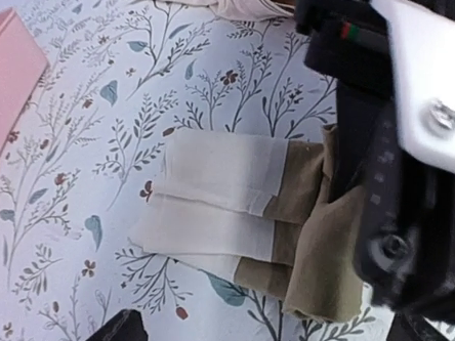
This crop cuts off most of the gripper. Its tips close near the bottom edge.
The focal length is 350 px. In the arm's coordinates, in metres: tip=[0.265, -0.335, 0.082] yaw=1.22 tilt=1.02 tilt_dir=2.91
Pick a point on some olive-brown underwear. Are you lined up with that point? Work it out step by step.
Olive-brown underwear: pixel (317, 222)
Spot straight below the gripper: (298, 338)
Offset right in the image: about 0.014 m
Offset up in the image: about 0.051 m
Image right, in the arm's axes = (cos(yaw), sin(yaw)) = (cos(1.22), sin(1.22)) = (0.344, 0.939)
Image up, in the arm's axes = (-sin(yaw), cos(yaw)) = (-0.939, 0.344)
Move = offset right * image right + offset up * image up = 0.014 * (0.344, 0.939) + 0.051 * (-0.939, 0.344) = (-0.043, 0.031) m
New position = tip + move = (0.265, -0.335) + (-0.043, 0.031) = (0.222, -0.304) m
Length of the move = sqrt((-0.043)^2 + 0.031^2) = 0.053 m
Lined up (within 0.02 m)? 0.053 >= 0.02, so no
